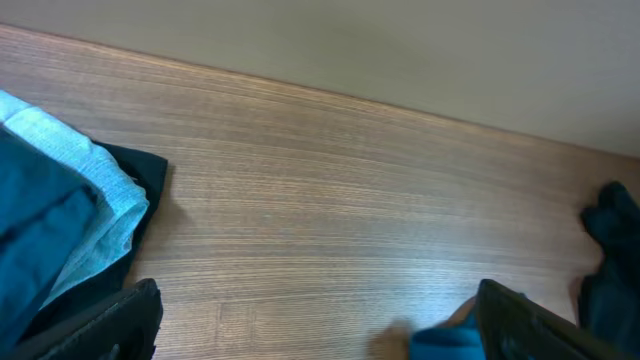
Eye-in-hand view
Operator: If I wanted my jaws lined up with the teal garment at [47, 198], how far would I slide sideways (millimetres)? No need to be exact.
Robot: Left 185 mm.
Operator: How much does the wrist need to advance for the fingertips to be even with the teal garment at [47, 198] (millimetres)? No need to be exact.
Robot: About 119 mm.
